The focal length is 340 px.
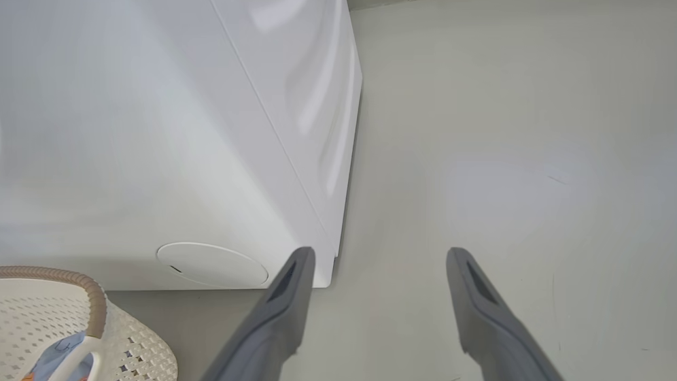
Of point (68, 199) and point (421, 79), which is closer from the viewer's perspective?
point (68, 199)

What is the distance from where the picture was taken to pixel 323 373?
1.072 ft

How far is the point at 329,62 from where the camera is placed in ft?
1.33

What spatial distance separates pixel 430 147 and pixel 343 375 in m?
0.32

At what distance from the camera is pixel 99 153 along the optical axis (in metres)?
0.22

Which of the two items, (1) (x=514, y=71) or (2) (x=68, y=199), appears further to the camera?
(1) (x=514, y=71)

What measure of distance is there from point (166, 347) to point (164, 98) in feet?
0.97

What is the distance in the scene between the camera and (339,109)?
1.470 feet

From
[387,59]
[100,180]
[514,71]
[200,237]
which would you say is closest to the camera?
[100,180]

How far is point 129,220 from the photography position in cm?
28.6

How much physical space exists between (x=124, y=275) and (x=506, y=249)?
431mm

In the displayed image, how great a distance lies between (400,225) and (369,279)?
0.258ft

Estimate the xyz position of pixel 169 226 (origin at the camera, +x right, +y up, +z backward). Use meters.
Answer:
(-0.139, -0.030, -0.287)

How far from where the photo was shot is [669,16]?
524mm

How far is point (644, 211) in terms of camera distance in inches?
13.05

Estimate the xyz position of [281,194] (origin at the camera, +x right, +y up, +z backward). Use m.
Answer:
(-0.043, -0.003, -0.264)

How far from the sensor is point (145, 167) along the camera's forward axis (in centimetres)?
22.6

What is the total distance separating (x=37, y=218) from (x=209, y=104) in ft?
0.77

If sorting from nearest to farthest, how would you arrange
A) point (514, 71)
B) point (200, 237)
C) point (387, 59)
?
point (200, 237), point (514, 71), point (387, 59)

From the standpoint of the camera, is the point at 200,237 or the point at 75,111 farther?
the point at 200,237

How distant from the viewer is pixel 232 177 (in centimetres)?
22.6

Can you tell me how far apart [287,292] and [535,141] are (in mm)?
457

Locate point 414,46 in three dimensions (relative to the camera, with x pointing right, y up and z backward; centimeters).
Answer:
(15.1, 28.5, -65.9)
